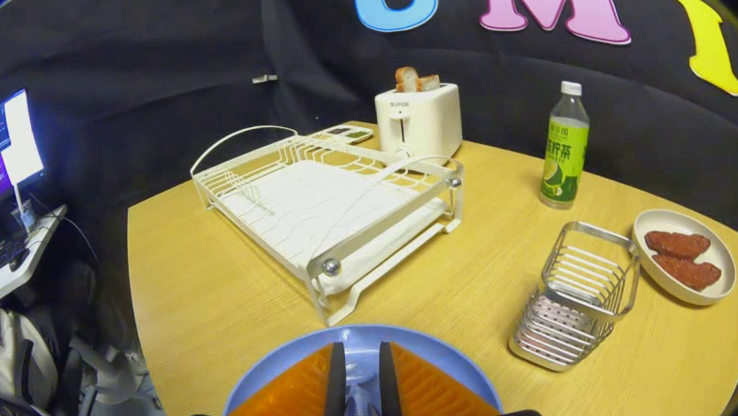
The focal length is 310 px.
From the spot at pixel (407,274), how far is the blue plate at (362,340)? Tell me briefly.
Around 12.7 centimeters, point to point.
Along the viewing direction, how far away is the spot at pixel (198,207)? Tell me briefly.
About 57.9 centimeters from the camera.
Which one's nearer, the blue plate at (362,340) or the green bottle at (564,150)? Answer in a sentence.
The blue plate sits closer.
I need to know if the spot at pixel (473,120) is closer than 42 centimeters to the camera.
No.
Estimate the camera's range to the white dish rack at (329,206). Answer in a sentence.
The camera is 47.1 centimeters from the white dish rack at (329,206).
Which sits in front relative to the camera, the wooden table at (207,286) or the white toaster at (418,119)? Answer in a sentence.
Pretty sure it's the wooden table.
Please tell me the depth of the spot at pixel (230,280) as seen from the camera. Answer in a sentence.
It's roughly 34.7 centimeters from the lens.
